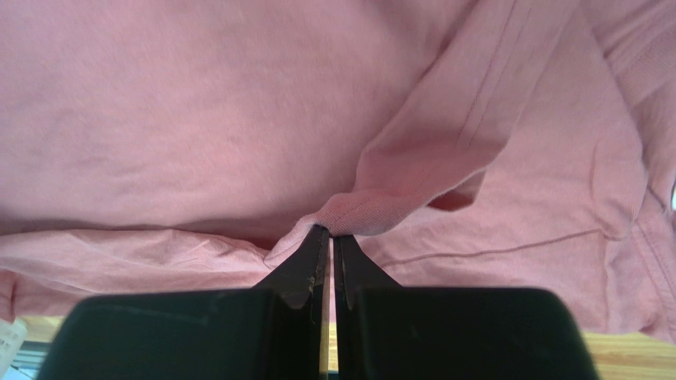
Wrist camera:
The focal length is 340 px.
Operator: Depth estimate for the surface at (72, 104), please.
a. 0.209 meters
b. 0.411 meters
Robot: a
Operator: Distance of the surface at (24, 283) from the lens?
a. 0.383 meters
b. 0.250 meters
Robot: a
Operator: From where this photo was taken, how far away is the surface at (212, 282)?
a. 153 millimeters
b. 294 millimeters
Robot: b
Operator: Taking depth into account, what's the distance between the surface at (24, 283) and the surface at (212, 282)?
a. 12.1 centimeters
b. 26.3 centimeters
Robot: b
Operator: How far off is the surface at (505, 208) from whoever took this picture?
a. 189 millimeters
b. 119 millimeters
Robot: a
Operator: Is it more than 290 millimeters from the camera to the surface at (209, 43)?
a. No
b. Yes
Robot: a
